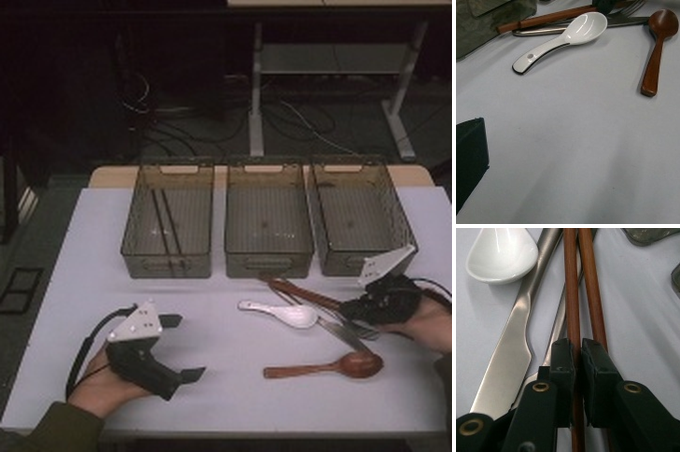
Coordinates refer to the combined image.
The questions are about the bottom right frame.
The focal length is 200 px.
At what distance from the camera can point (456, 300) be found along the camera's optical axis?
12.2 cm

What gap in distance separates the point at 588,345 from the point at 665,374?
0.051 m

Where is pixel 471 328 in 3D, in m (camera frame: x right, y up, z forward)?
(-0.057, 0.007, 0.116)

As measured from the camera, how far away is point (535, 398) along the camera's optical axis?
0.202 feet

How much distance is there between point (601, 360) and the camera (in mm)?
78

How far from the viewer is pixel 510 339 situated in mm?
112

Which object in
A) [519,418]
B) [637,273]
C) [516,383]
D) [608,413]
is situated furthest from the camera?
[637,273]

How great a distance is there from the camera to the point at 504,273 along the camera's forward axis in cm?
10.8

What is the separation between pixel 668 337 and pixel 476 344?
0.109m

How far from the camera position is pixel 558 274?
13.0 cm

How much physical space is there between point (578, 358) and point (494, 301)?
0.066m

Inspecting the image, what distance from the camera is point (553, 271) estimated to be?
0.131 metres

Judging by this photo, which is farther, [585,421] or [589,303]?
[589,303]

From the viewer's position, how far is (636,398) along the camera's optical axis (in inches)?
2.49

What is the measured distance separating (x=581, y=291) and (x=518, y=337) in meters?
0.049

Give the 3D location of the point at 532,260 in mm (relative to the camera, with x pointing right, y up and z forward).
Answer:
(-20, 44, 111)

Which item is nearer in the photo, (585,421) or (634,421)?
(634,421)

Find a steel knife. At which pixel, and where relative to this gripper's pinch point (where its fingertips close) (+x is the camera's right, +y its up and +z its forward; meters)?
(511, 344), offset (-0.033, 0.004, -0.002)
